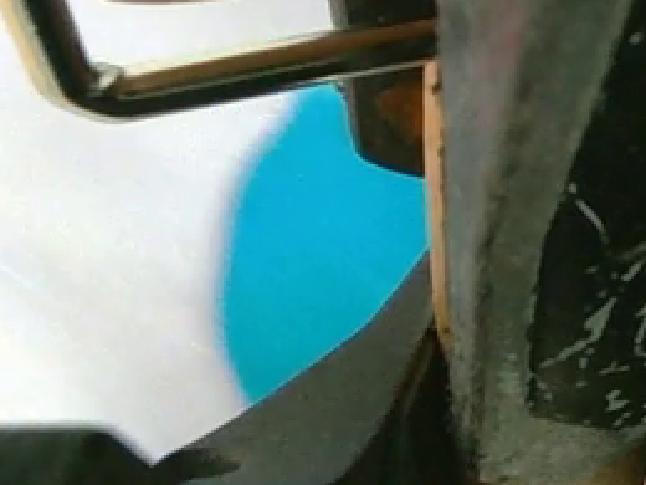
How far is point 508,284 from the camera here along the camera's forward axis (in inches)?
2.61

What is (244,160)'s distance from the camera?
231mm

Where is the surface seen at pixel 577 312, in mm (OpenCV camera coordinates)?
(16, 5, 69)

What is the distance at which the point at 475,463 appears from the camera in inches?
3.52

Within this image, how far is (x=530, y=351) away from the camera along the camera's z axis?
0.073 m

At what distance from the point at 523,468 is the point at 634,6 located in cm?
5.1

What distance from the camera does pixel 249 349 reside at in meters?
0.227

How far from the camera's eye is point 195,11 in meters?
0.234

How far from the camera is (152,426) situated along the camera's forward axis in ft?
0.744

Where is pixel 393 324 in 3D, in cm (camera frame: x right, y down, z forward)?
(0.7, 0.8, 11.1)

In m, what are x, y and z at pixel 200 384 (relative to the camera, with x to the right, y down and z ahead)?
(-0.023, 0.027, 0.227)

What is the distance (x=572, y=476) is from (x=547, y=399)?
0.055 feet

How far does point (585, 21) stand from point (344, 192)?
18.2 cm

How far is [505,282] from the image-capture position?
2.61 inches

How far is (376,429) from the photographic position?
85 millimetres
